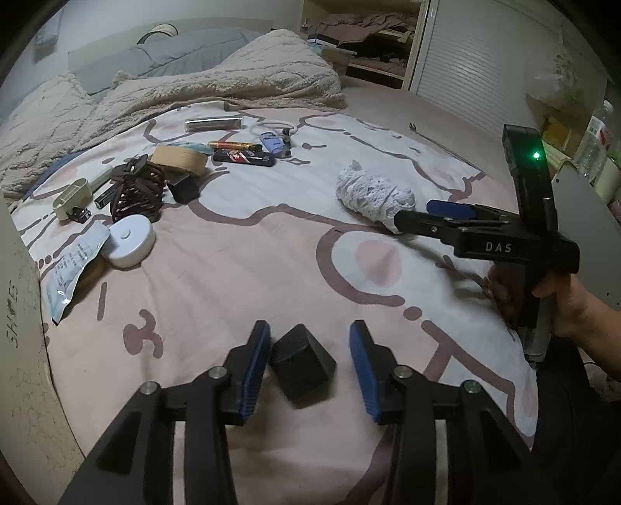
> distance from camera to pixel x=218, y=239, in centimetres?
17.9 cm, roughly.
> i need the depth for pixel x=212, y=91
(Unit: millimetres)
Somewhere near 369 mm.
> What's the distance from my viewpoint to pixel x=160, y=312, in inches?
Around 5.2 in.
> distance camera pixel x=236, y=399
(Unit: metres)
Approximately 0.067 m.
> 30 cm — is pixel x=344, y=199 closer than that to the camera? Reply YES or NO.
YES
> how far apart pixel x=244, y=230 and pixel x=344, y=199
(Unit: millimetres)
92 mm or so.
